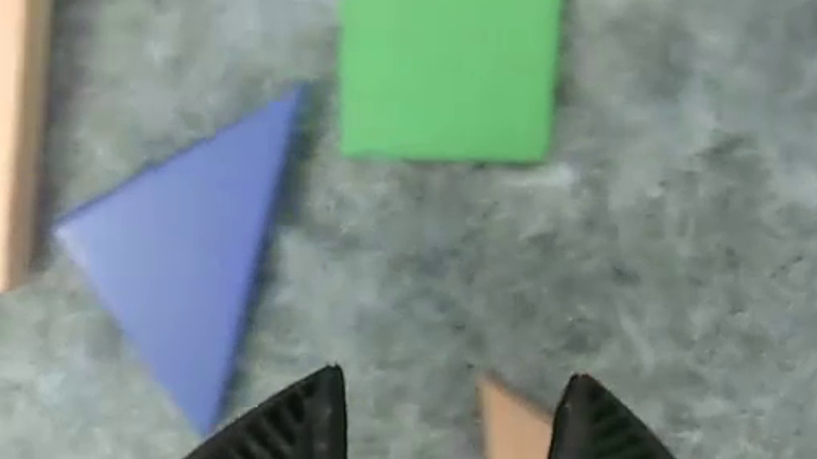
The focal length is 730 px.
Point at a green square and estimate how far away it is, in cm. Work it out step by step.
Position in the image: (449, 34)
Edge pixels: (341, 44), (558, 50)
Span in the image = √((558 - 341)² + (50 - 44)²) = 217 px
Actual span ≈ 3.7 cm
Depth = focal length × actual span / span in the image = 730 × 3.7 / 217 = 12.4 cm
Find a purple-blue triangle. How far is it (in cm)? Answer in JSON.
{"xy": [169, 245], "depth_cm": 13.4}
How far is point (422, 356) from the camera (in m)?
0.145
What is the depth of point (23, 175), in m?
0.128
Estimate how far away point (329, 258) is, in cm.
13.8
